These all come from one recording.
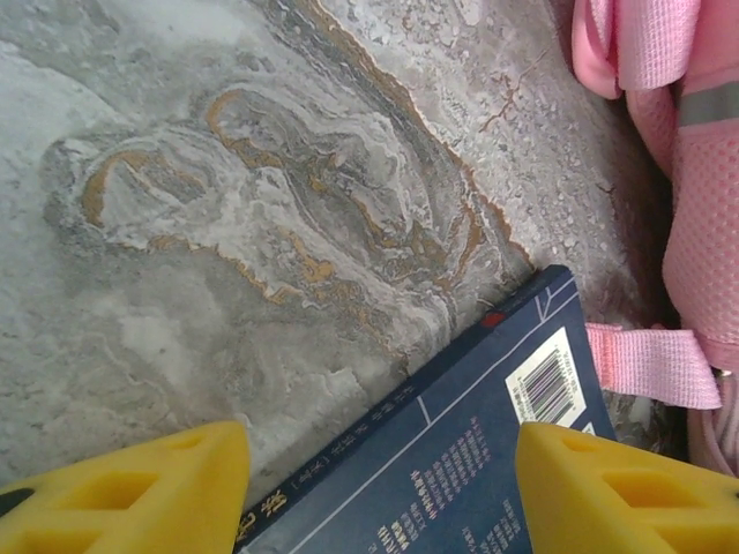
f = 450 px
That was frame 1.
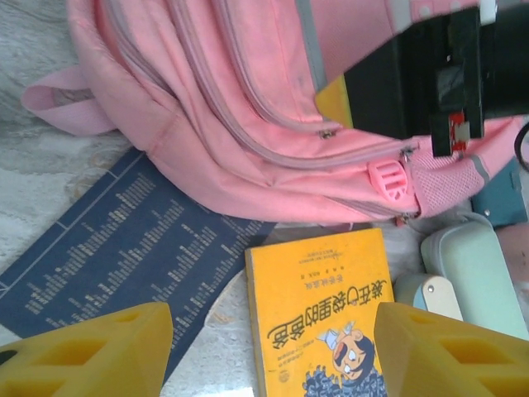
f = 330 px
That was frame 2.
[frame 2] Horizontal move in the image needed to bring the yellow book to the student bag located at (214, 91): left.
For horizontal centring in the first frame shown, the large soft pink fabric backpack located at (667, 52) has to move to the left.
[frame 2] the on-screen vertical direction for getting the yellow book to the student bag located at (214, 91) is up
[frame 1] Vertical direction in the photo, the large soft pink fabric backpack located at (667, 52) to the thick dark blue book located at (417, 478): down.
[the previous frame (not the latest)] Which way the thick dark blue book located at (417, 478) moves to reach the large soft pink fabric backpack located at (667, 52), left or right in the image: right.
